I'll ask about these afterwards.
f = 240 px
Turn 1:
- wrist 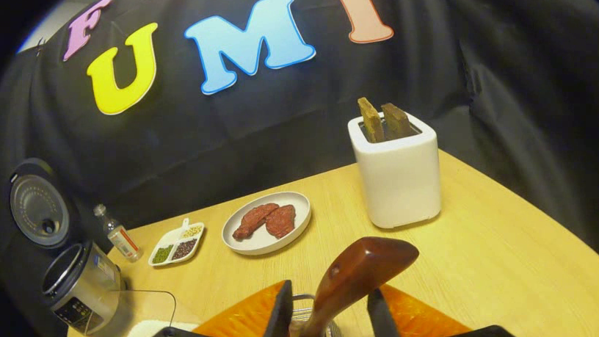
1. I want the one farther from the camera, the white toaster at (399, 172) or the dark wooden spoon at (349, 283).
the white toaster
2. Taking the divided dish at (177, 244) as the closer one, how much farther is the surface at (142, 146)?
~0.145 m
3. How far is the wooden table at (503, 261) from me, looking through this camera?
~0.194 m
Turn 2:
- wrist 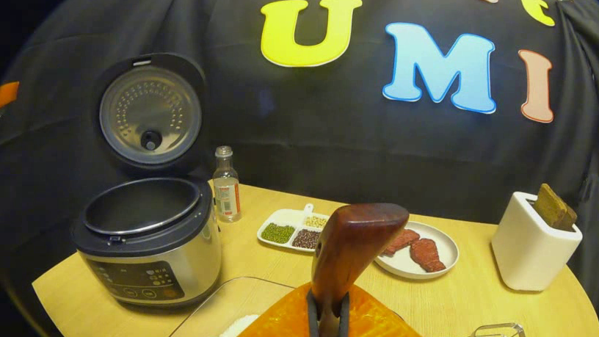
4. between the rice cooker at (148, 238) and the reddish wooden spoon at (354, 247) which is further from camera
the rice cooker
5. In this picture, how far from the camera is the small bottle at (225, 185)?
~0.494 m
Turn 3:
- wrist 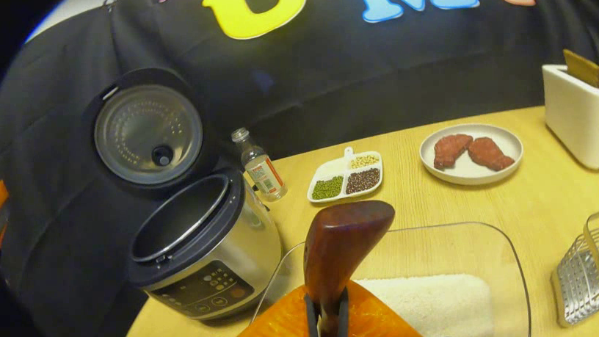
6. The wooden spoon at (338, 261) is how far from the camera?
~0.084 m
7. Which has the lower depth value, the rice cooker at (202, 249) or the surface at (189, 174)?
the rice cooker at (202, 249)
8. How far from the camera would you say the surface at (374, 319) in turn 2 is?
~0.084 m
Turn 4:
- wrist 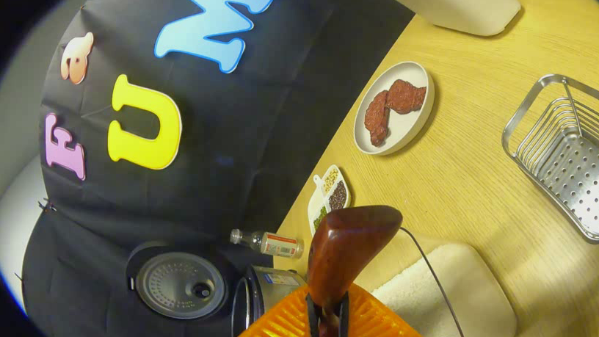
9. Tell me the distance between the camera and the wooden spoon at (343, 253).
~0.081 m
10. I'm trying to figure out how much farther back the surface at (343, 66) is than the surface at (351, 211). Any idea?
~0.477 m
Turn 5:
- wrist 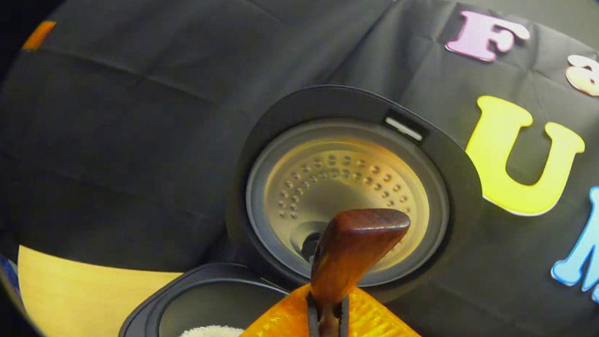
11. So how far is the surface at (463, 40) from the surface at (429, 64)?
~0.177 m
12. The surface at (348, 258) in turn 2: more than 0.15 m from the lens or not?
no
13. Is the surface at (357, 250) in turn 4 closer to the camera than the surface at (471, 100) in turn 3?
yes
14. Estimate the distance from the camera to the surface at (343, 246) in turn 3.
~0.080 m
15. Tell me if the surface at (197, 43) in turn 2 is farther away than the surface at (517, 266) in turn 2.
yes
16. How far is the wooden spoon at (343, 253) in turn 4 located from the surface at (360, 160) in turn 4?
~0.418 m
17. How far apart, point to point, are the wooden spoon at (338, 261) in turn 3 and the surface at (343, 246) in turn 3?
~0.010 m
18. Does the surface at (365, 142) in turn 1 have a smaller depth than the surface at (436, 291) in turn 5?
yes
